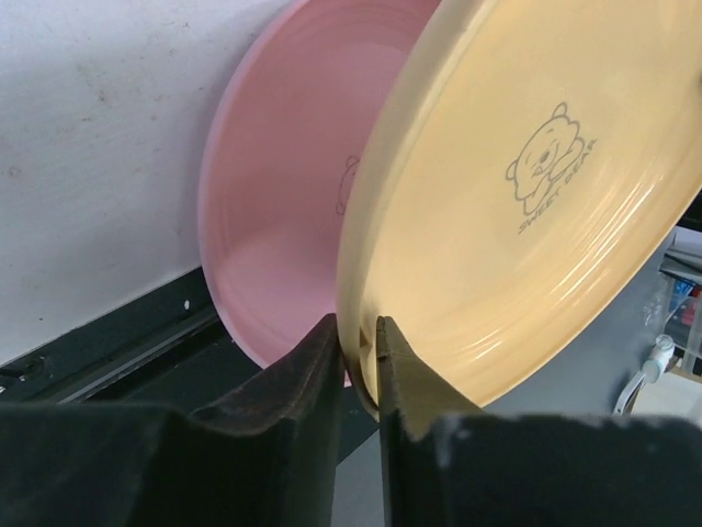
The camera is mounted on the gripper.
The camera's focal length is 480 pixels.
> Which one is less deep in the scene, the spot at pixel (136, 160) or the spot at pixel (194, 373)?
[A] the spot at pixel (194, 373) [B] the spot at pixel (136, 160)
B
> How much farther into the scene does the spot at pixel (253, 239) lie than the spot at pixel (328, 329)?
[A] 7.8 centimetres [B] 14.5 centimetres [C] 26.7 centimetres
A
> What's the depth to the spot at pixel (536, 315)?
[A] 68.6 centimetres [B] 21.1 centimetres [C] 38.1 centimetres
B
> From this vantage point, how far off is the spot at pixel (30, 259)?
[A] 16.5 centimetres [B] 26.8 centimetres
A
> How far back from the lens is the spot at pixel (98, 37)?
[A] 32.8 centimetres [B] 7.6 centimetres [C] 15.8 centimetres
C
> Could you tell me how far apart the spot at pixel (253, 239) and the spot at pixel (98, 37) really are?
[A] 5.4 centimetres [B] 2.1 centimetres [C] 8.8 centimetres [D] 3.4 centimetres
C
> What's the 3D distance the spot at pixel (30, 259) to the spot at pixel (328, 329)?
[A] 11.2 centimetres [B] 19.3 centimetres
A
